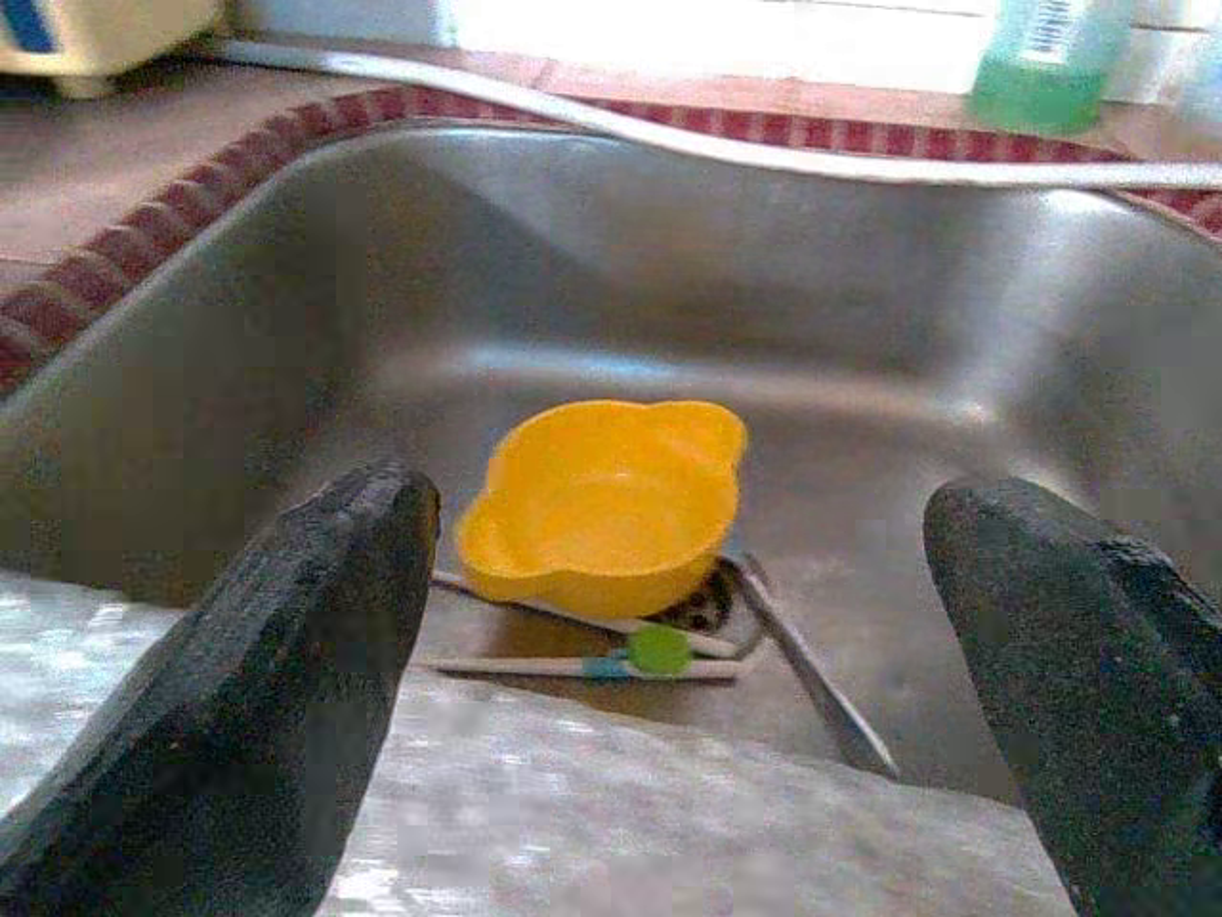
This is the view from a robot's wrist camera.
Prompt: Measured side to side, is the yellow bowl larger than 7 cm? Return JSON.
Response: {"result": true}

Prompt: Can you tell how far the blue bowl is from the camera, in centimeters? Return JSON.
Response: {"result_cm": null}

